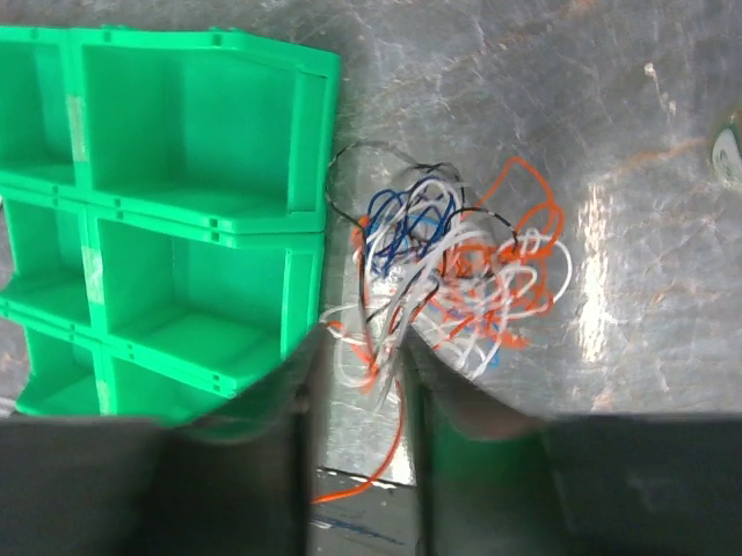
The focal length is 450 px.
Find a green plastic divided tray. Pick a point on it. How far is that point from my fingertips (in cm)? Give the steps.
Where the fingertips would meet: at (362, 334), depth ≈ 14.9 cm
Green plastic divided tray: at (202, 127), depth ≈ 38.0 cm
Ahead = object depth - fingertip depth = 38.0 - 14.9 = 23.1 cm
Right of the fingertips ≈ -13.8 cm
Down from the fingertips ≈ -14.5 cm
Straight-line distance = √(ahead² + right² + down²) = √(23.1² + (-13.8)² + (-14.5)²) = 30.6 cm
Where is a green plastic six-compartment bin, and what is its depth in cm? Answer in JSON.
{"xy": [166, 155], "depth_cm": 39.3}
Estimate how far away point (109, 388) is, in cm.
40.1
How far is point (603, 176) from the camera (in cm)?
28.2
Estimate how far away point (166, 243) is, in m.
0.42
